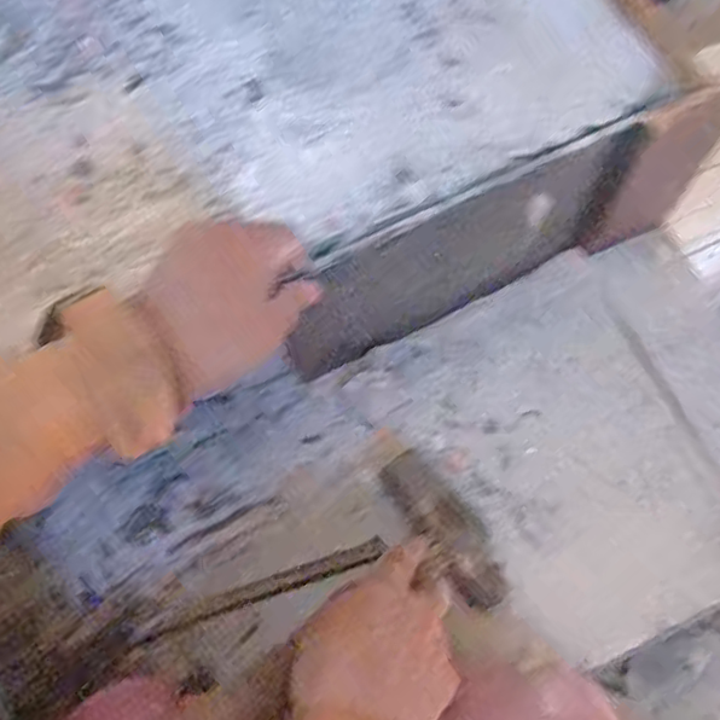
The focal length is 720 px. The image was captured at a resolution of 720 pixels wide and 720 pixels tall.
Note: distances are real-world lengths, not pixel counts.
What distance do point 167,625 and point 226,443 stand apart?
13.7 centimetres

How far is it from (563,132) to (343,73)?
0.149m

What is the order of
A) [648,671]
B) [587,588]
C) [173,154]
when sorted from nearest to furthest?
[173,154] < [587,588] < [648,671]

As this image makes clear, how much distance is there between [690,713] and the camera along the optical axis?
2.026ft

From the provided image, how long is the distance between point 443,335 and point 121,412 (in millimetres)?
305

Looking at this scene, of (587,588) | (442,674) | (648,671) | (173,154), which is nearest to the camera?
(442,674)

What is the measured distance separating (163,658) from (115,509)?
0.114 metres

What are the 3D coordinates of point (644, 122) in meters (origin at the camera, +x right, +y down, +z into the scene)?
(0.179, -0.149, 0.453)

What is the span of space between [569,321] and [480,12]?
246mm

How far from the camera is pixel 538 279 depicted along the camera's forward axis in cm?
60.0

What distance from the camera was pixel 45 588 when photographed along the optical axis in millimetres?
524

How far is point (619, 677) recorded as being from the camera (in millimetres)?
632

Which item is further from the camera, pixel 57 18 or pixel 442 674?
pixel 57 18

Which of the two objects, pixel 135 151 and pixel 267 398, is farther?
pixel 267 398

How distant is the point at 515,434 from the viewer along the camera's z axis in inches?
22.29

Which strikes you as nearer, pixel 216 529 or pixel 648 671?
pixel 216 529

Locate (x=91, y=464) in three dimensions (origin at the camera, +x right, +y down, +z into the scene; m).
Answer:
(-0.206, 0.080, 0.552)

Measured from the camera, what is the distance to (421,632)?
1.245ft

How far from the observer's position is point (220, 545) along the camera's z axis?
54.1 centimetres

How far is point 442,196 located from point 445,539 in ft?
0.756

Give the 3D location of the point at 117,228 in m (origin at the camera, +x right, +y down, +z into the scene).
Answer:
(-0.148, -0.080, 0.439)

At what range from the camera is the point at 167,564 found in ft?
1.759

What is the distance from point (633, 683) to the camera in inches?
24.76
